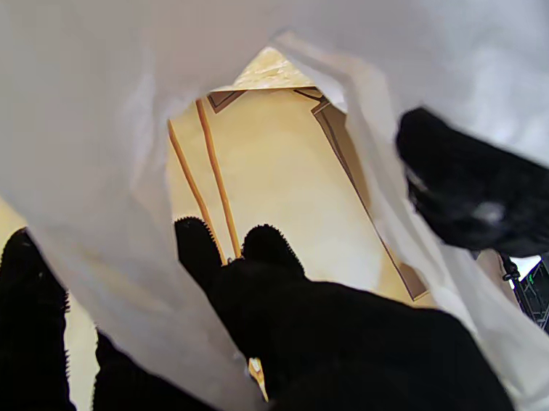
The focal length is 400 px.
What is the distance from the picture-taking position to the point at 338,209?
0.66m

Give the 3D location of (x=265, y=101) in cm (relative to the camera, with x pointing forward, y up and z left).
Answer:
(66.6, 17.7, 1.6)

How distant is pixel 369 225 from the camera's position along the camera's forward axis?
0.68m

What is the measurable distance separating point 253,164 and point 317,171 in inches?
4.70

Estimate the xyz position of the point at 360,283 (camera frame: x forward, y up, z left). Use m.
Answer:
(0.622, -0.120, -0.131)

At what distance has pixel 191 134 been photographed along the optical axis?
57.0cm

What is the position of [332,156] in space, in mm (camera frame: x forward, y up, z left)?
(695, 85, -100)

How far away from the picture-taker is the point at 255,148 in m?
0.62

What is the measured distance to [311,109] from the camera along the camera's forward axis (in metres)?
0.72

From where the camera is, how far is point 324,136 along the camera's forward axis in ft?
2.31

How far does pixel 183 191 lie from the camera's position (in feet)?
1.75

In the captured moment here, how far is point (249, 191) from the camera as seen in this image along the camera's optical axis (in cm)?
58.6

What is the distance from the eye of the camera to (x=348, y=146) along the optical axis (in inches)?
28.81
